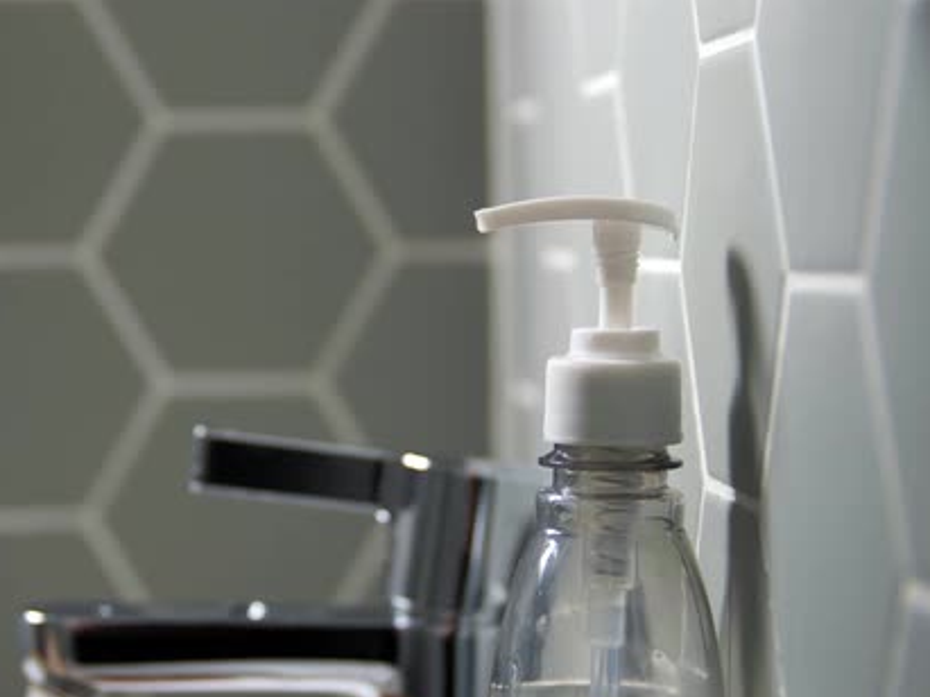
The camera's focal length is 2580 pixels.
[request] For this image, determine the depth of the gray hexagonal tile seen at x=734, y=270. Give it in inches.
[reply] I'd say 25.8 inches.
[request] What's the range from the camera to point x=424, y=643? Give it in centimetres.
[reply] Roughly 77.8 centimetres.
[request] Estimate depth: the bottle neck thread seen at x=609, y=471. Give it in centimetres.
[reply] 61.3 centimetres, roughly.
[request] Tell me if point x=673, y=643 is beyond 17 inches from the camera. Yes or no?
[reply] Yes.
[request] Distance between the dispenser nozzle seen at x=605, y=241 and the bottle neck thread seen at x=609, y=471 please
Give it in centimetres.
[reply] I get 5.6 centimetres.
